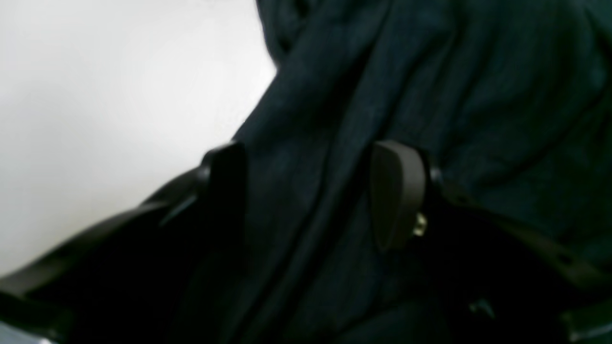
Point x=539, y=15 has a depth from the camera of 0.125 m.
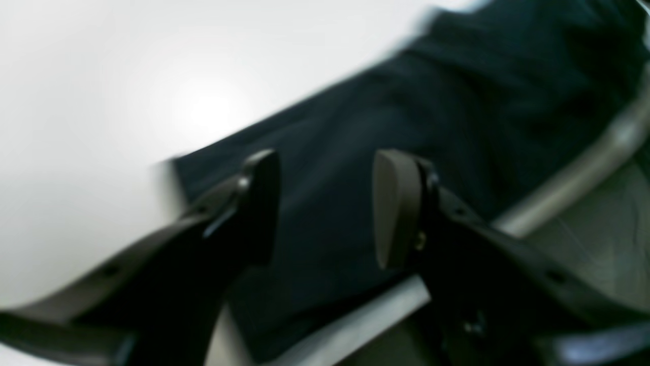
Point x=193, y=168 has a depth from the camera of 0.201 m.
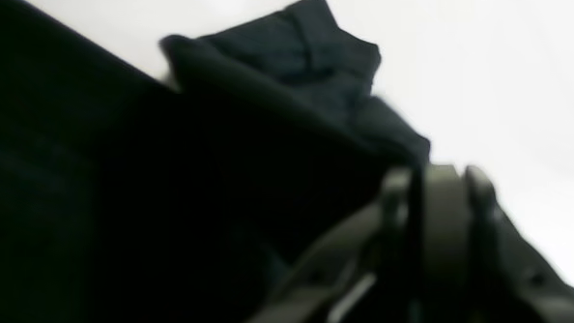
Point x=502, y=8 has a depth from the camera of 0.378 m.
